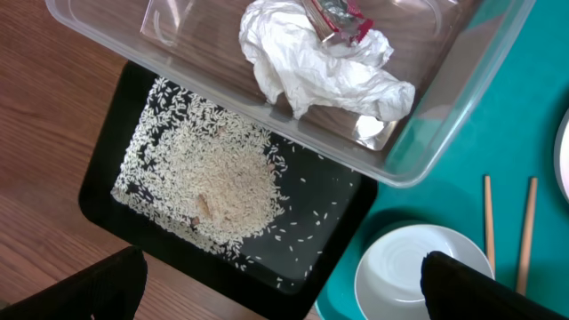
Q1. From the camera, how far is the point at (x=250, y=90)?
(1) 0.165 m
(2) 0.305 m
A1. 2

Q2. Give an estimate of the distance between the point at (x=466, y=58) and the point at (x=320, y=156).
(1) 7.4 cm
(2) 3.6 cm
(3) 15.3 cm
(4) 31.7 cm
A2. 3

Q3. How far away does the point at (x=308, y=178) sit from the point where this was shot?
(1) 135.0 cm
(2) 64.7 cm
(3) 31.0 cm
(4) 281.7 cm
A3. 3

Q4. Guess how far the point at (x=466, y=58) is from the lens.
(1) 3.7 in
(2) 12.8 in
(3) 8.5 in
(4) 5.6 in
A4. 3

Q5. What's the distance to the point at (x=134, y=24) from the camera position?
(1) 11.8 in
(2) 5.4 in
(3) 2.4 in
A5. 1

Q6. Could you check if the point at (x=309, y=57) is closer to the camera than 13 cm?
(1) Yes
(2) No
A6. 2

